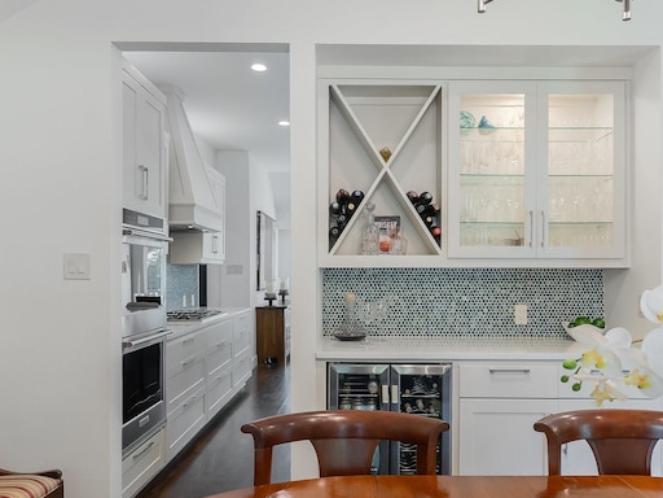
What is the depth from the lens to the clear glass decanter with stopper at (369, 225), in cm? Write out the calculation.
Edges: (370, 201), (369, 255)
True span parallel to the image plane ≈ 29.8 cm
Apparent span = √((370 − 369)² + (255 − 201)²) = 54 px
Focal length ≈ 500 px
Distance = focal length × true span ÷ apparent span = 500 × 29.8 ÷ 54 = 275.9 cm
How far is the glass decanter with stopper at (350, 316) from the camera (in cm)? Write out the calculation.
Edges: (353, 293), (339, 340)
True span parallel to the image plane ≈ 27.6 cm
Apparent span = √((353 − 339)² + (340 − 293)²) = 49 px
Distance = focal length × true span ÷ apparent span = 500 × 27.6 ÷ 49 = 281.6 cm
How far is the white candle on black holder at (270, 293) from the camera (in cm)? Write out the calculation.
Edges: (271, 280), (271, 306)
True span parallel to the image plane ≈ 37.3 cm
Apparent span = 306 − 280 = 26 px
Distance = focal length × true span ÷ apparent span = 500 × 37.3 ÷ 26 = 717.3 cm
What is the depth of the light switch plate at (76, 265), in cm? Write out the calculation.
Edges: (63, 266), (90, 266)
True span parallel to the image plane ≈ 12.5 cm
Apparent span = 90 − 63 = 27 px
Distance = focal length × true span ÷ apparent span = 500 × 12.5 ÷ 27 = 231.5 cm
